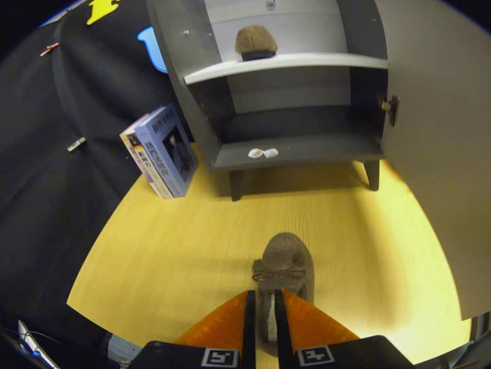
**Question:** Is the spot at column 155, row 323 less than 20 centimetres away from where the picture was taken? Write 1 for yes and 0 for no.
**Answer:** 0

**Question:** How far is the spot at column 246, row 213 from where the picture was taken?
**Answer:** Approximately 46.0 centimetres

**Question:** Camera-to-table at pixel column 180, row 248 range?
**Answer:** Approximately 42.4 centimetres

